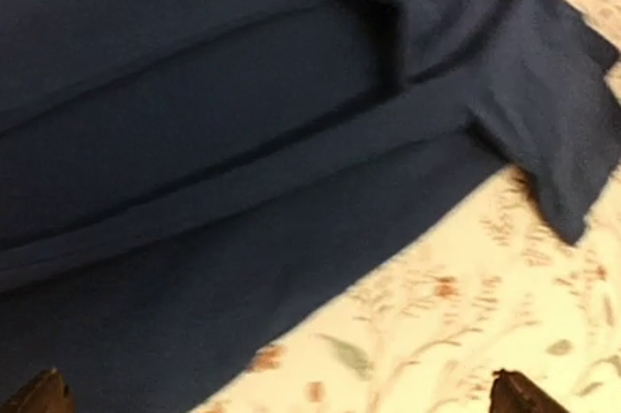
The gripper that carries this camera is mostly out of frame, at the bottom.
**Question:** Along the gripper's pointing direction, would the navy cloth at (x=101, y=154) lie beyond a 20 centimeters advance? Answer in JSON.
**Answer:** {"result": false}

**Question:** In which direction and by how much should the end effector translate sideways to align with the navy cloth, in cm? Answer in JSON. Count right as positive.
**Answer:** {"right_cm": -7.5}

